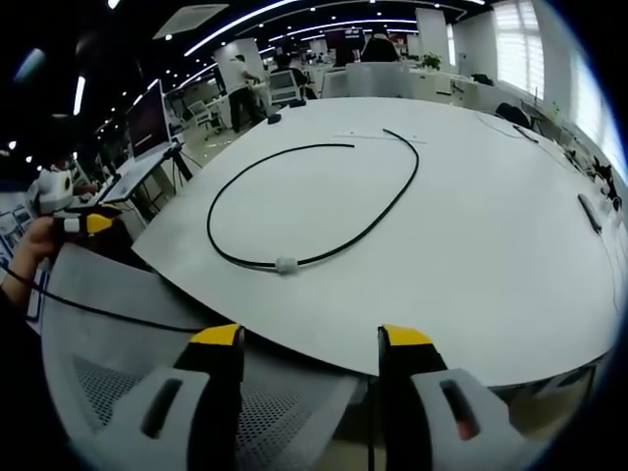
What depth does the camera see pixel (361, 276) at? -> Roughly 0.274 m from the viewpoint.
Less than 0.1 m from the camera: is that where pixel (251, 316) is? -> nope
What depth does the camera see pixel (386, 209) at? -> Somewhere near 0.341 m.
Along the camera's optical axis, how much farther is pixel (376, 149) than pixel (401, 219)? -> Around 0.166 m, I think.
